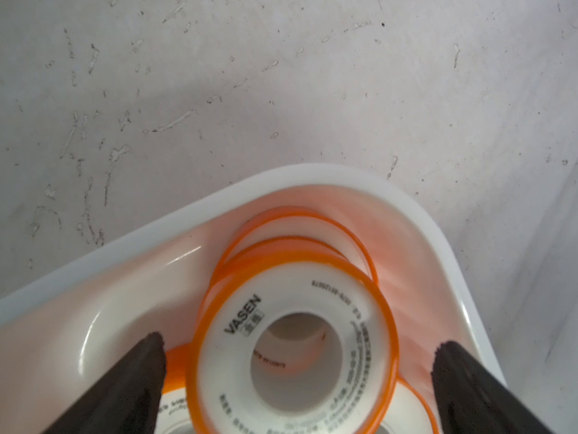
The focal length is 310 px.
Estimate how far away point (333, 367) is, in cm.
10.8
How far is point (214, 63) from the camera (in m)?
0.147
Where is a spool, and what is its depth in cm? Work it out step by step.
Position in the image: (288, 276)
Edge pixels: (191, 351), (398, 351)
Span in pixels = 398 - 191 = 207 px
Actual span: about 6.9 cm
Distance = focal length * actual span / span in pixels = 310 * 6.9 / 207 = 10.3 cm
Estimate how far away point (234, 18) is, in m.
0.148
